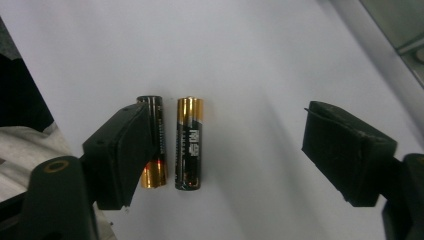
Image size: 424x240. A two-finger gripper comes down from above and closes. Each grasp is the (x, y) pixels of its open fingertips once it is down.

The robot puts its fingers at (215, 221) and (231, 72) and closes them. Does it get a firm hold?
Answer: No

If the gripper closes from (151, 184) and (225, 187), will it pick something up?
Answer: No

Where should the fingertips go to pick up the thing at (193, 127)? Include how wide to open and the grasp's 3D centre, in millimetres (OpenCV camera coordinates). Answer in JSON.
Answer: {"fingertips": [[181, 211], [197, 77]], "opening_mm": 76, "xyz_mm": [-12, 13, 124]}

